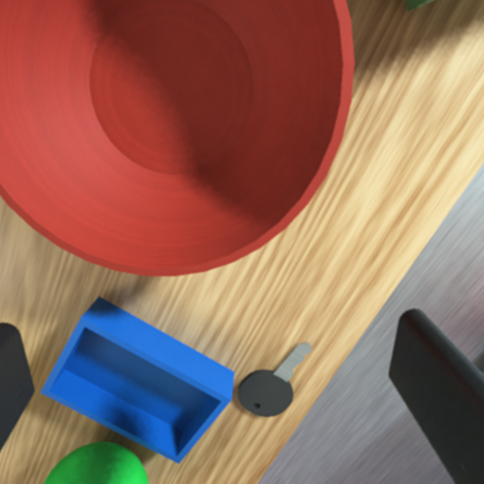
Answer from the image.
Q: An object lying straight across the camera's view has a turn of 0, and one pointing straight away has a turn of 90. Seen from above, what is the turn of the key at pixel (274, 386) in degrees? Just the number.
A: 57
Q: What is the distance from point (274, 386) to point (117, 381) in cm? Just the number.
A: 8.2
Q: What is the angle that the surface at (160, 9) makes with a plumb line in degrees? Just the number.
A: 86
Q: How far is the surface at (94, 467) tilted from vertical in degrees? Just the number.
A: 1
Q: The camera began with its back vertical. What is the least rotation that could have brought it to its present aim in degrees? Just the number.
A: 69
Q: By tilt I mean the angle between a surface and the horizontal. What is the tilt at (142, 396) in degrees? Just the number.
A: 0
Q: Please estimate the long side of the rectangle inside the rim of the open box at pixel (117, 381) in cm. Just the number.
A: 7.2
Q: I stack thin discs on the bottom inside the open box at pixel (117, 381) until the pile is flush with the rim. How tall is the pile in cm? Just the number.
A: 1.6
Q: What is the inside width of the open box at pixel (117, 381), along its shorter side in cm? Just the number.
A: 4.5
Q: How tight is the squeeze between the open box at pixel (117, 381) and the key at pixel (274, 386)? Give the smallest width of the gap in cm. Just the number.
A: 0.6
